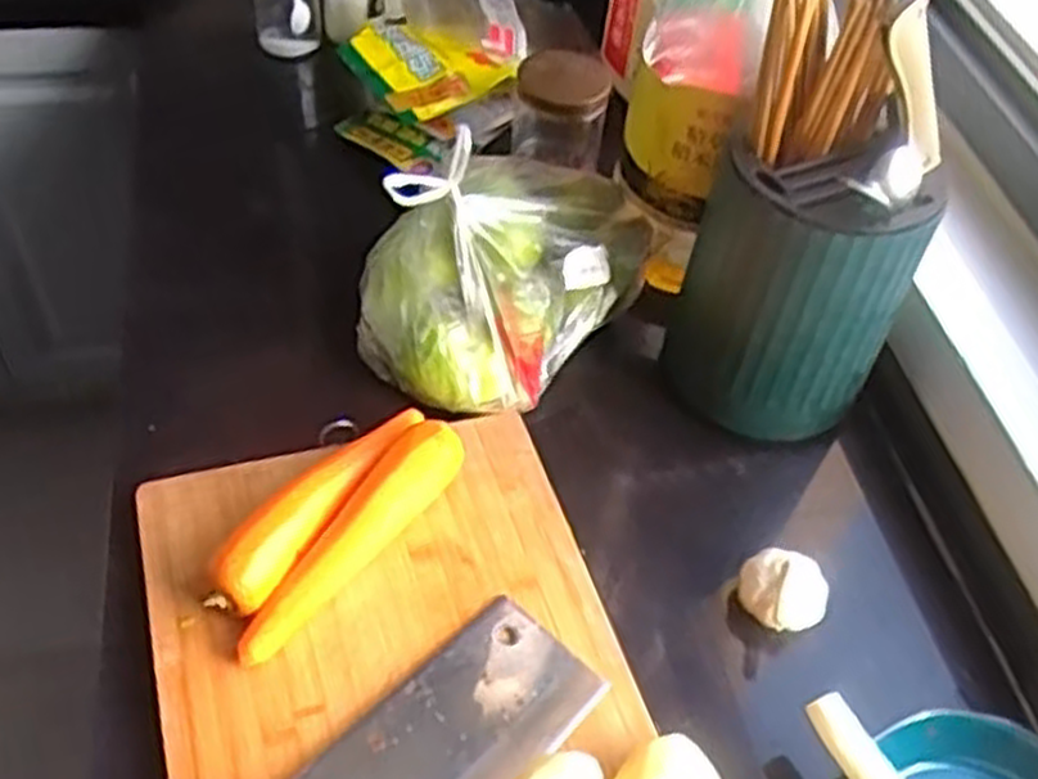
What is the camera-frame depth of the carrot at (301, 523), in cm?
65.5
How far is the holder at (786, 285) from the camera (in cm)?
71.4
